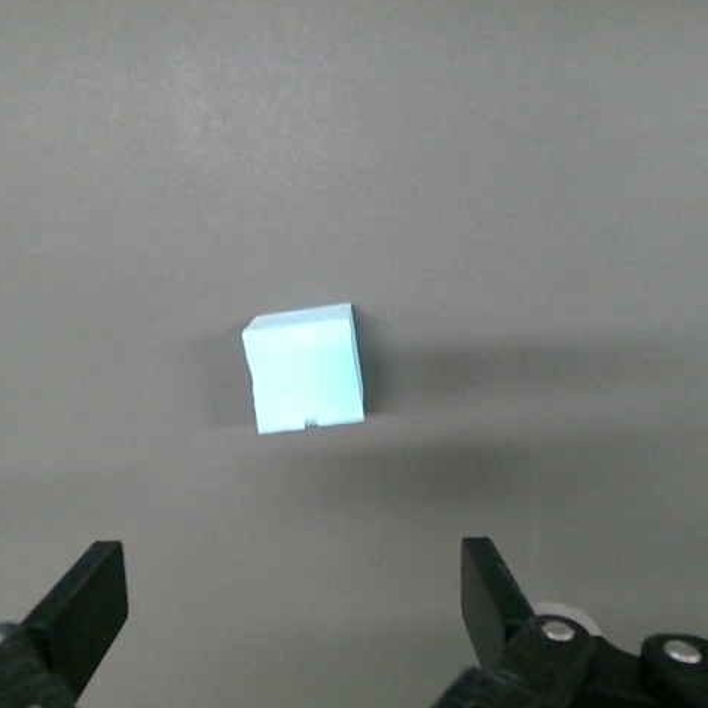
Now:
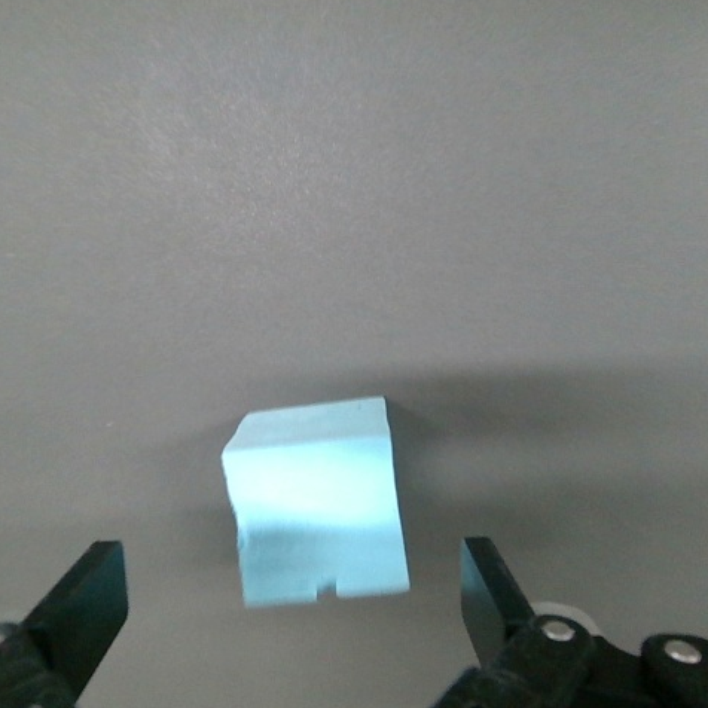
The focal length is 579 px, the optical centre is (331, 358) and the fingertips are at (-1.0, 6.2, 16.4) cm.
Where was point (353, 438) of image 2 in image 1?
[327, 320]
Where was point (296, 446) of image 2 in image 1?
[289, 327]
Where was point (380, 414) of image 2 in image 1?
[346, 310]
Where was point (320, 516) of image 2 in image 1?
[307, 388]
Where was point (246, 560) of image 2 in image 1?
[258, 402]
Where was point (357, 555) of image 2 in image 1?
[331, 403]
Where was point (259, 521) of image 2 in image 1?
[267, 378]
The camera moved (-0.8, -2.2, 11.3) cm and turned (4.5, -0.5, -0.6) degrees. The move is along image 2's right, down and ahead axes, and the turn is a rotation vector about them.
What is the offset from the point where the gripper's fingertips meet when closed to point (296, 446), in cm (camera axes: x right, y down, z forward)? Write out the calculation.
Match in image 1: (289, 327)
Lens distortion: small
Corrected for the turn = (289, 327) rotated by (-4.5, 0.5, 0.6) degrees = (294, 372)
Disparity in y = 372 − 446 = -74 px
Pixels from centre = 372 − 358 = 14 px
Depth = (focal length × move down − pixels from centre × move ahead) / disparity = (579 × (-2.2) − 14 × 11.3) / (-74) = (-1273.8 − 158.2) / (-74) = -1432 / (-74) = 19.4 cm
Right of the camera = (x − centre x) × depth / focal length = (296 − 331) × 19.4 / 579 = -1.2 cm
Down from the camera = (y − centre y) × depth / focal length = (446 − 358) × 19.4 / 579 = 2.9 cm
From the fingertips = (right, down, depth) − fingertips = (-1.2, 2.9, 19.4) − (-1.0, 6.2, 16.4) = (-0.2, -3.3, 3.0) cm
Between the fingers? no
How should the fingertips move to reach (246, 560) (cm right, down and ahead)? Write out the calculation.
Match in image 1: (258, 402)
Lens distortion: small
Corrected for the turn = (258, 402) rotated by (-4.5, 0.5, 0.6) degrees = (262, 447)
Disparity in y = 447 − 560 = -113 px
Pixels from centre = 447 − 358 = 89 px
Depth = (focal length × move down − pixels from centre × move ahead) / disparity = (579 × (-2.2) − 89 × 11.3) / (-113) = (-1273.8 − 1005.7) / (-113) = -2279.5 / (-113) = 20.2 cm
Right of the camera = (x − centre x) × depth / focal length = (246 − 331) × 20.2 / 579 = -3.0 cm
Down from the camera = (y − centre y) × depth / focal length = (560 − 358) × 20.2 / 579 = 7.0 cm
From the fingertips = (right, down, depth) − fingertips = (-3.0, 7.0, 20.2) − (-1.0, 6.2, 16.4) = (-2.0, 0.8, 3.8) cm
Between the fingers? no
